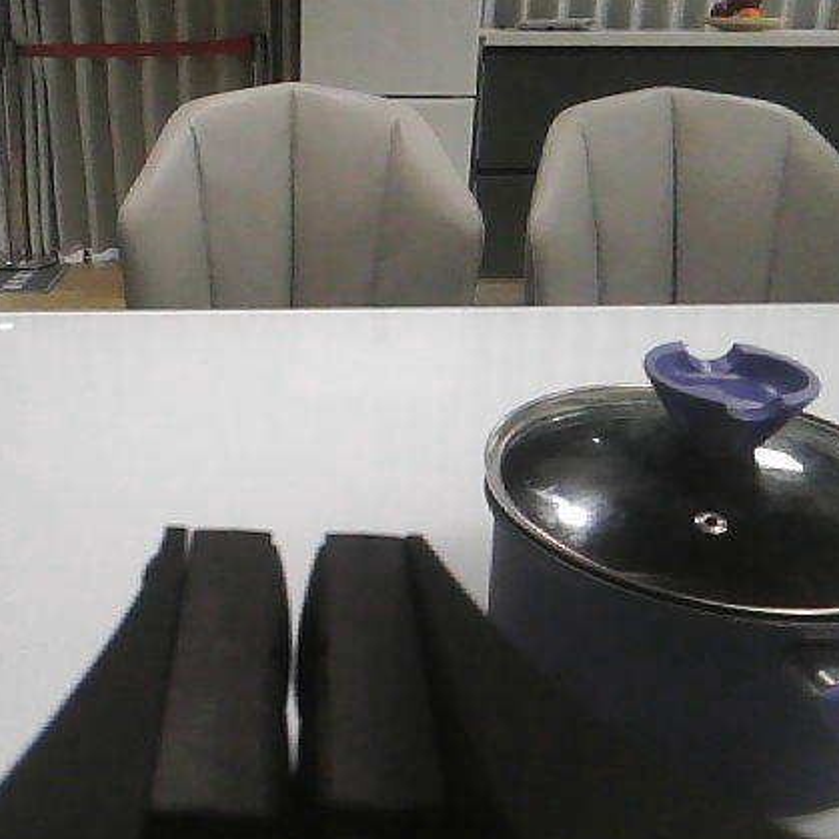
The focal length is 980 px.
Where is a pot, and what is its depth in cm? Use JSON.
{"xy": [657, 601], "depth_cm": 31.5}
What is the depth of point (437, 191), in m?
1.309
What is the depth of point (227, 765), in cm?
7.9
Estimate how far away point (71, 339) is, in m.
0.828
